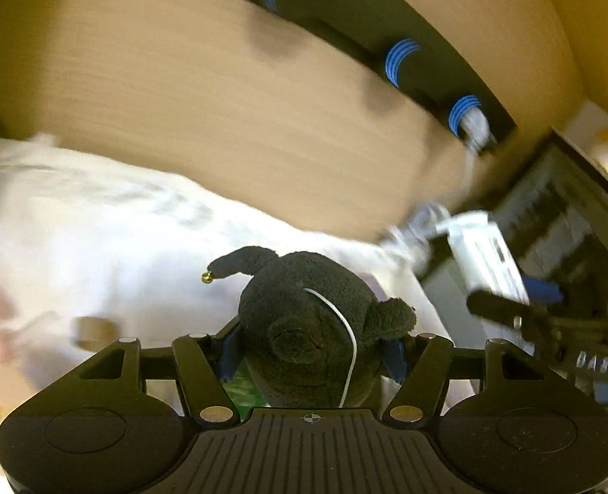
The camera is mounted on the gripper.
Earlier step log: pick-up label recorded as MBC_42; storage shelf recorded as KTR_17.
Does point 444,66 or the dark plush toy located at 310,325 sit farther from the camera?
Point 444,66
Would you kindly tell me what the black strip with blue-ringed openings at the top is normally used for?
Plugging in electrical devices
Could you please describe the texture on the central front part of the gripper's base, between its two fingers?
Parallel vertical ridges
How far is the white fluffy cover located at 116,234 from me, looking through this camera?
Roughly 28.7 centimeters
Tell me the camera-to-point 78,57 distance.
Roughly 21.1 centimeters
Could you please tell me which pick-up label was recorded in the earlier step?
MBC_42
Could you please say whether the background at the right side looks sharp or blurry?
Blurry
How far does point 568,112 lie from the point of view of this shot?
Roughly 45.2 centimeters
